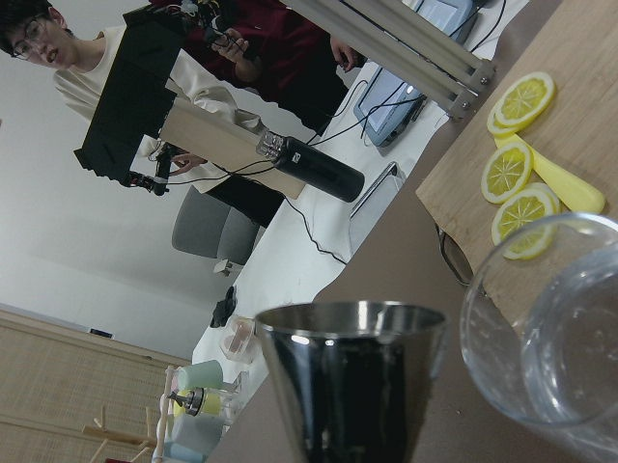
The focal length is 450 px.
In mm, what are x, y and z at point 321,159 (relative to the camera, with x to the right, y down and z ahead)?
(23, -147, 888)

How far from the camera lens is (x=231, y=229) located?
7.956 ft

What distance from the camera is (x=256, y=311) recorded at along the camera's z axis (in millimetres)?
1203

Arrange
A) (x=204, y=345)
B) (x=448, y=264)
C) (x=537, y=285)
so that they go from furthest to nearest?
(x=204, y=345) → (x=448, y=264) → (x=537, y=285)

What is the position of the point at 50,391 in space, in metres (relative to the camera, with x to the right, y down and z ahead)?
(-1.027, 0.624, 1.775)

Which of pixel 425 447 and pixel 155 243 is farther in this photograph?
pixel 155 243

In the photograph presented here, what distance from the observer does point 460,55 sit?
49.0cm

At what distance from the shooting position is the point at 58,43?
1.47m

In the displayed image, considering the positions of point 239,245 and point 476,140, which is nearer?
point 476,140

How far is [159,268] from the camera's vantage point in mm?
2776

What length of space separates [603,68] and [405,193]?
259 millimetres

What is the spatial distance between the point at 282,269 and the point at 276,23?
2.750 ft

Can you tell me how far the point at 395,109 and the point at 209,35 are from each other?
543 mm

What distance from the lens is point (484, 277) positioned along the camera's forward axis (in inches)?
6.12

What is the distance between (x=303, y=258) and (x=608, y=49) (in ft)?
2.54

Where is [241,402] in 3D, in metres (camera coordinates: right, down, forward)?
(-0.135, 0.338, 0.899)

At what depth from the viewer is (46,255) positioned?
8.517ft

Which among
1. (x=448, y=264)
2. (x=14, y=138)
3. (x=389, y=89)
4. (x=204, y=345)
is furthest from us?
(x=14, y=138)

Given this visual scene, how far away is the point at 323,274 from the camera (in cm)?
93.7

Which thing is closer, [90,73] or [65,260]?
[90,73]

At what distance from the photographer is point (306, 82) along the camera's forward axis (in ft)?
5.10

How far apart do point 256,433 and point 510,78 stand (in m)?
0.60

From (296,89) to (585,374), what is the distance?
1531 mm
